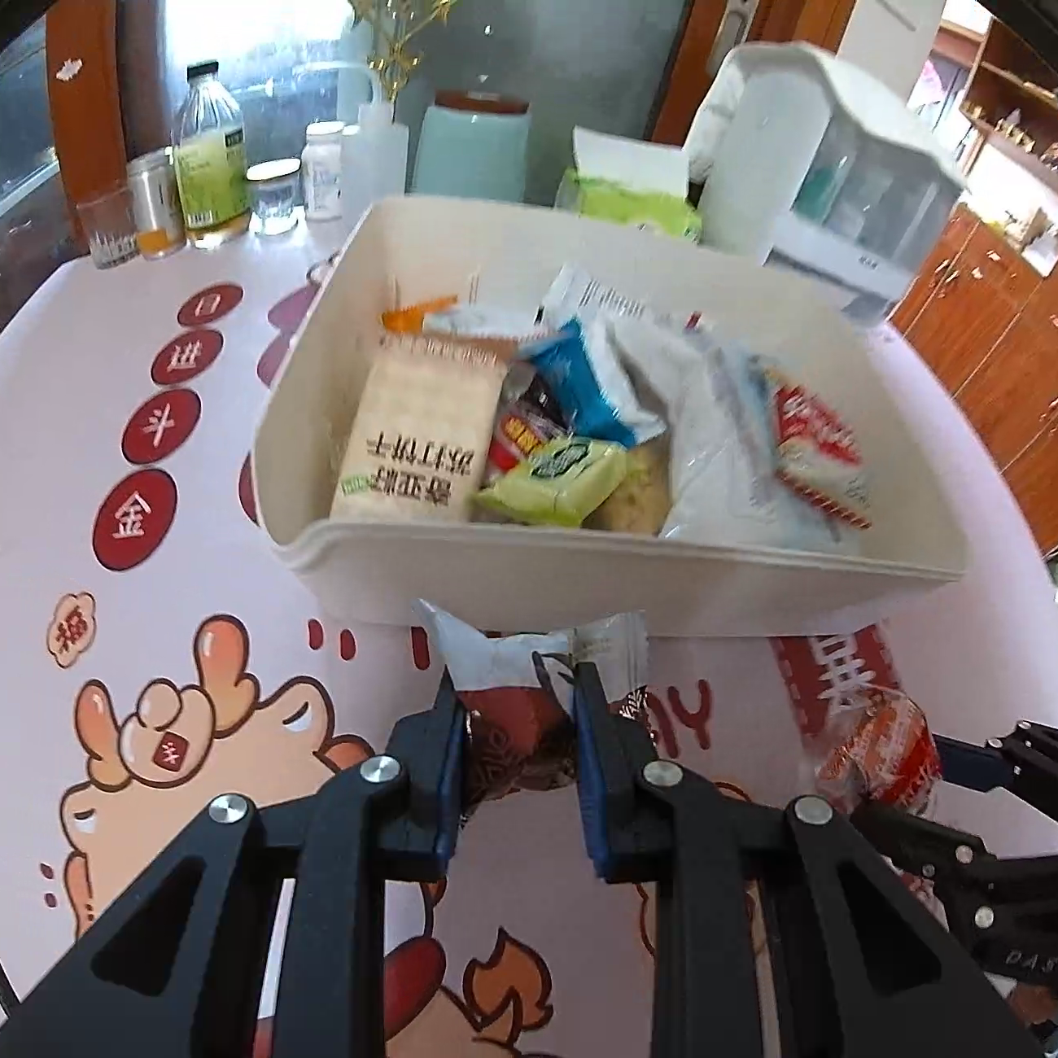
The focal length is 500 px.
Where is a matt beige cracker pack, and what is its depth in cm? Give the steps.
Pixel: (418, 440)
Edges: (352, 422), (486, 454)
Span in the image = sqrt((486 - 352)**2 + (454 - 422)**2) = 138 px
Physical span ~ 5.8 cm
Distance from the camera = focal length * physical span / span in the image = 500 * 5.8 / 138 = 21.0 cm
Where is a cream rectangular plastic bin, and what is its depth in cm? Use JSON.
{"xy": [597, 570], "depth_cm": 15.0}
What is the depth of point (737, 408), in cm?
19.8
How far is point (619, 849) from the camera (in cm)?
6.6
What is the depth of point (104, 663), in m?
0.167
